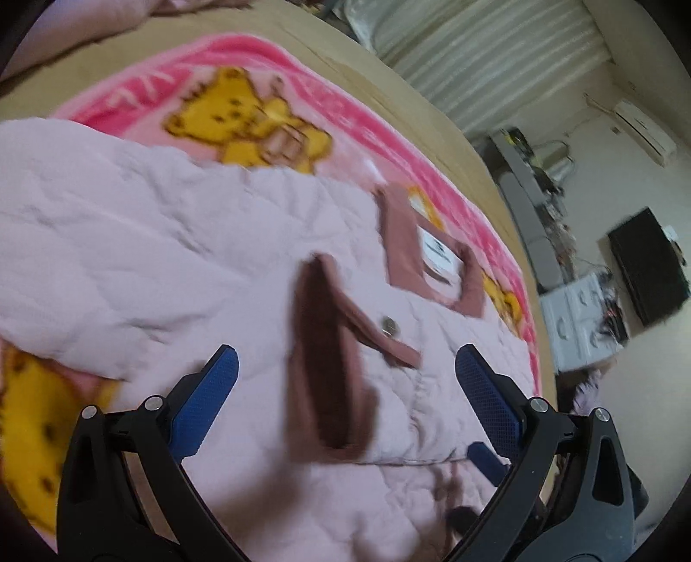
Between point 463,255 and point 561,212, the one that comes first in depth is point 463,255.
Measured from the camera, point 185,312 is 127 mm away.
Of point 217,165 and point 216,474, the one sitting further away is point 217,165.
